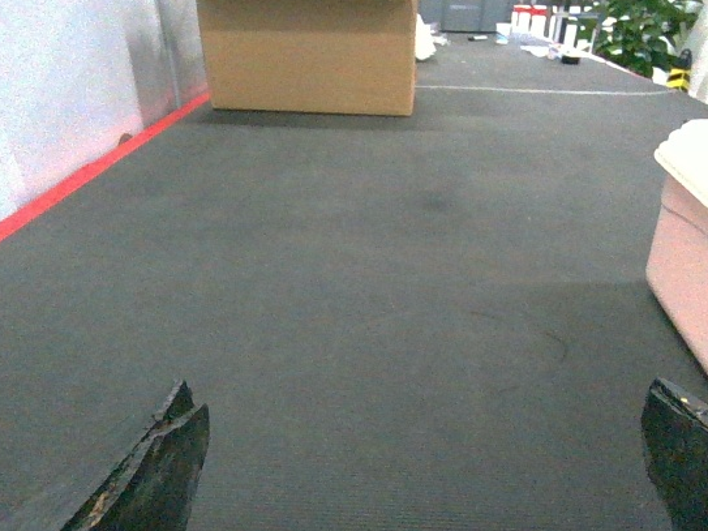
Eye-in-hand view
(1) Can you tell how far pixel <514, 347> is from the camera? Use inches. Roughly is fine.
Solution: 18 in.
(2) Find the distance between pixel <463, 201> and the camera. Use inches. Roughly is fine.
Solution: 30 in.
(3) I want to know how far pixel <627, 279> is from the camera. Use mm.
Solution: 561 mm.
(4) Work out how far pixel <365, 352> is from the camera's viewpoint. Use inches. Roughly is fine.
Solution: 18 in.
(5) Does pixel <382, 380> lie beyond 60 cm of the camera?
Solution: No.
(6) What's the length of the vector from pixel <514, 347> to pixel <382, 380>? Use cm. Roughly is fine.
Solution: 13 cm.
